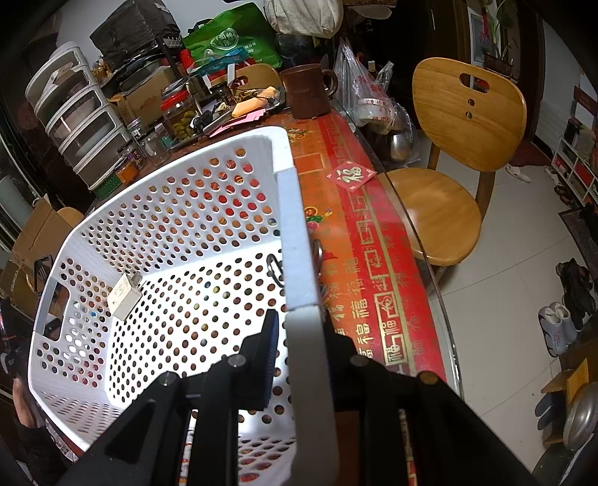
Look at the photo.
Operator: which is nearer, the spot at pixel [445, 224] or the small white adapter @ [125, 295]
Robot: Looks like the small white adapter @ [125, 295].
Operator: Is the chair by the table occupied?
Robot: No, it's empty
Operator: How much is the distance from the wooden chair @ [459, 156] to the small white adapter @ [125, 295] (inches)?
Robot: Close to 37.7 in.
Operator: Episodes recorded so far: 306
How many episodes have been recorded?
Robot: 306 episodes
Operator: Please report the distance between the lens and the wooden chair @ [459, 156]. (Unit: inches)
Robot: Its depth is about 23.4 in.
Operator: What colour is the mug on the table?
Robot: Dark brown
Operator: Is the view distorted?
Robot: Yes, wide-angle distortion
